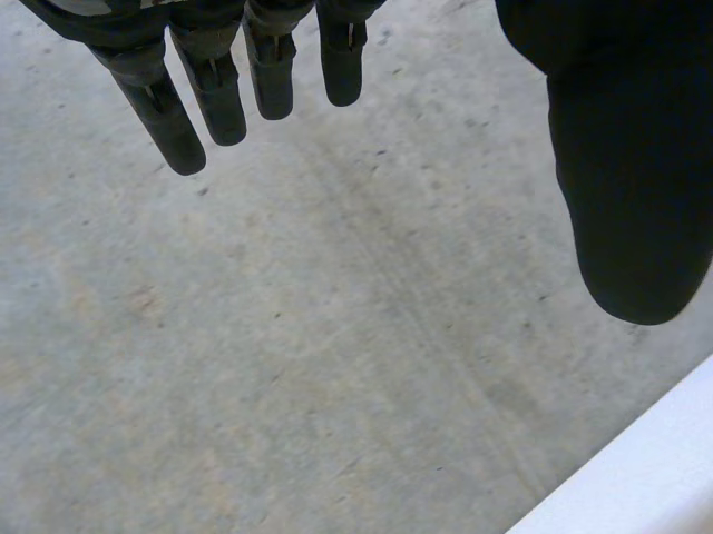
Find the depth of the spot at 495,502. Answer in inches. approximately 17.9 inches
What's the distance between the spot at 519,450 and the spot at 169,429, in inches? approximately 14.5 inches
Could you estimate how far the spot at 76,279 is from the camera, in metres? approximately 0.468 metres
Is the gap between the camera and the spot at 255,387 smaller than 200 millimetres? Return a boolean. false
